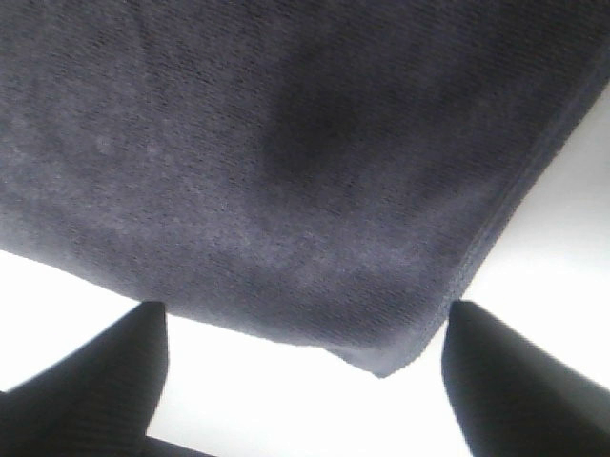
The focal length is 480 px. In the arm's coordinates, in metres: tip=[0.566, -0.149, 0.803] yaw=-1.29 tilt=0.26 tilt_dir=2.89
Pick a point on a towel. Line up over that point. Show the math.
Towel: pixel (287, 171)
Going straight down, the gripper lands at: (324, 214)
Error right in the picture: about -0.013 m
Error up in the picture: about 0.015 m
Picture right, in the arm's axes = (cos(yaw), sin(yaw)) = (cos(-1.29), sin(-1.29)) = (0.277, -0.961)
Picture up, in the arm's axes = (-sin(yaw), cos(yaw)) = (0.961, 0.277)
Move = error right * picture right + error up * picture up = -0.013 * (0.277, -0.961) + 0.015 * (0.961, 0.277) = (0.011, 0.017) m
New position = tip + move = (0.566, -0.149) + (0.011, 0.017) = (0.577, -0.132) m
Distance to move = sqrt(0.011^2 + 0.017^2) = 0.02025 m
Lined up before the move (within 0.02 m)? 0.02025 >= 0.02, so no
